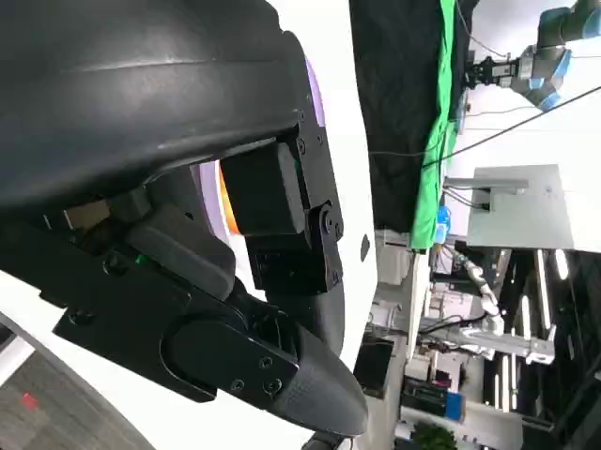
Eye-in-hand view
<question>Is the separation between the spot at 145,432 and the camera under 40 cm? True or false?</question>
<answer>True</answer>
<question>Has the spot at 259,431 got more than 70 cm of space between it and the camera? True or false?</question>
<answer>False</answer>
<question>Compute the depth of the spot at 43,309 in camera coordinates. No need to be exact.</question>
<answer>The spot at 43,309 sits about 18 cm away.</answer>
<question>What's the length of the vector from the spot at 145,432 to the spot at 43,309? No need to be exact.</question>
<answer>About 11 cm, straight-line.</answer>
